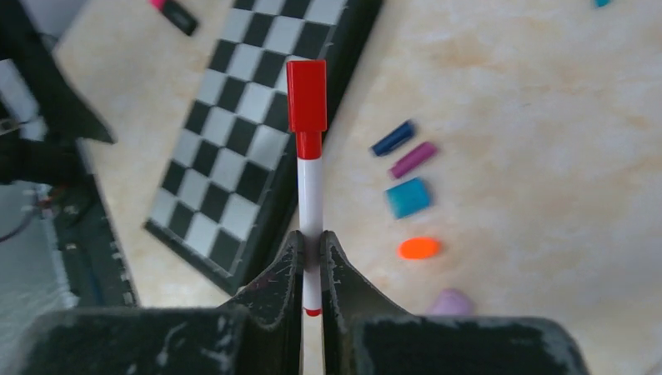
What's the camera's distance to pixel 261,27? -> 14.4 inches
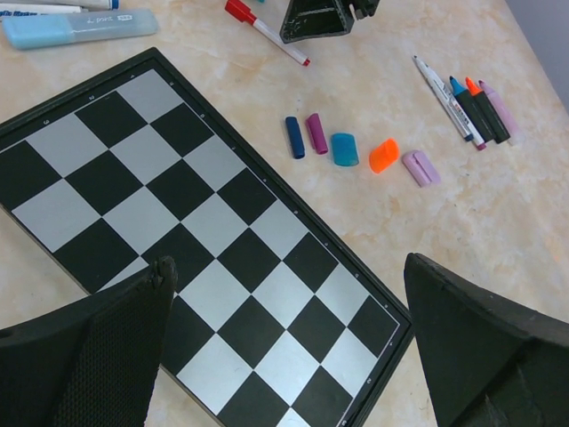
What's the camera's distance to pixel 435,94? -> 19.4 inches
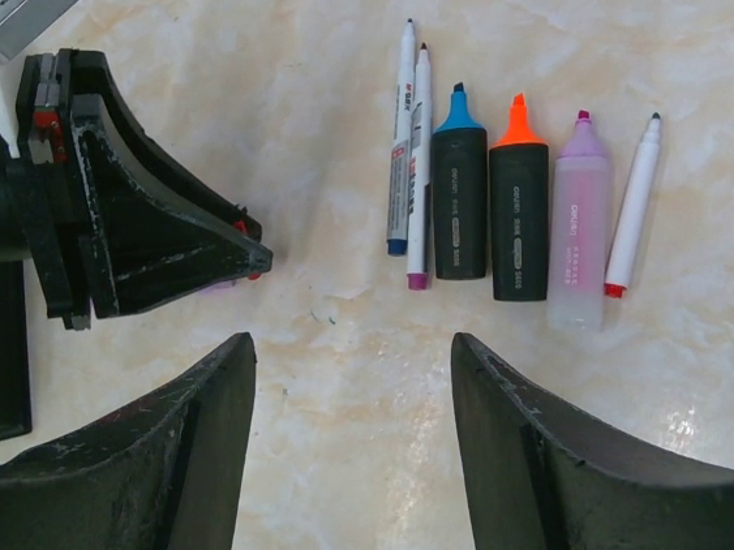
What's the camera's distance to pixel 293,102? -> 13.1 inches
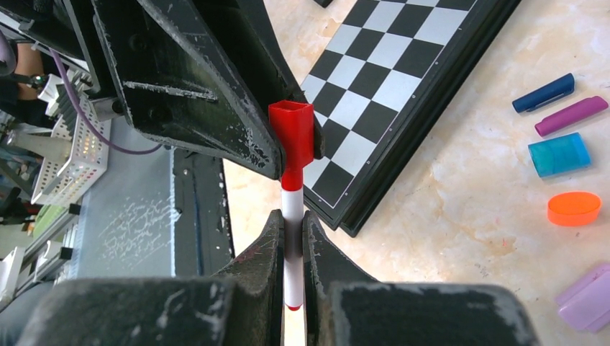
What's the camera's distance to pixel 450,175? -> 10.8 inches
